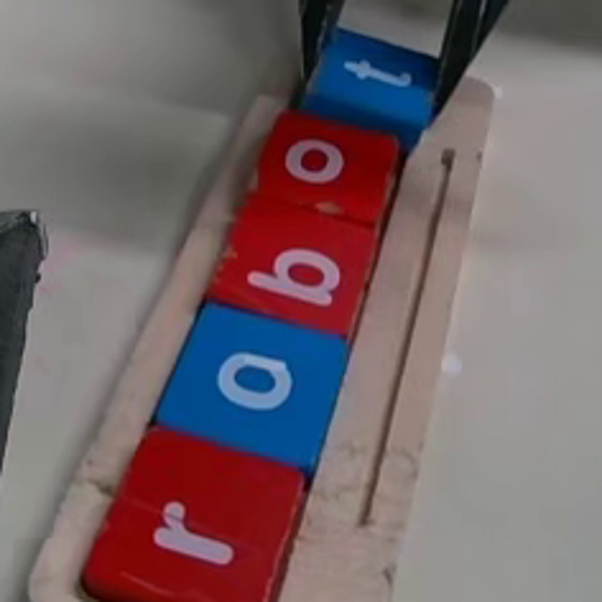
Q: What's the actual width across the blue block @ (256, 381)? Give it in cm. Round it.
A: 3 cm.
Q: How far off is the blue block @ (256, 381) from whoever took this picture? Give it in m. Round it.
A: 0.21 m.
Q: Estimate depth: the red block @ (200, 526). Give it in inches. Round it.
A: 7 in.
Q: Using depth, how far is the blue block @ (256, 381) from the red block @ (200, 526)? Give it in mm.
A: 33 mm.
